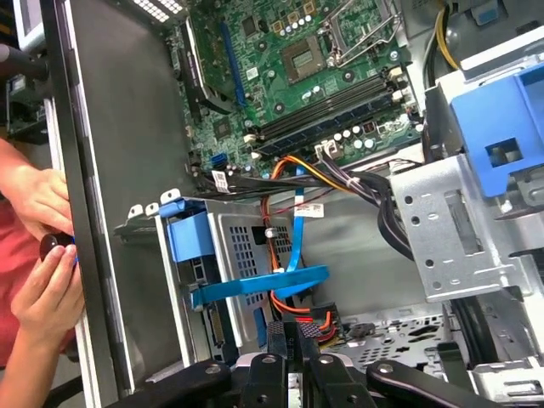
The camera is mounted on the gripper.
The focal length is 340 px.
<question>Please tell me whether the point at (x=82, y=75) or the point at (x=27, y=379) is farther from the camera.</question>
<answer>The point at (x=27, y=379)</answer>
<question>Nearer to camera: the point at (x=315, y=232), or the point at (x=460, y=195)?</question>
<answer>The point at (x=460, y=195)</answer>
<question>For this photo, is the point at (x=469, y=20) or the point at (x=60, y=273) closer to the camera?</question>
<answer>The point at (x=469, y=20)</answer>
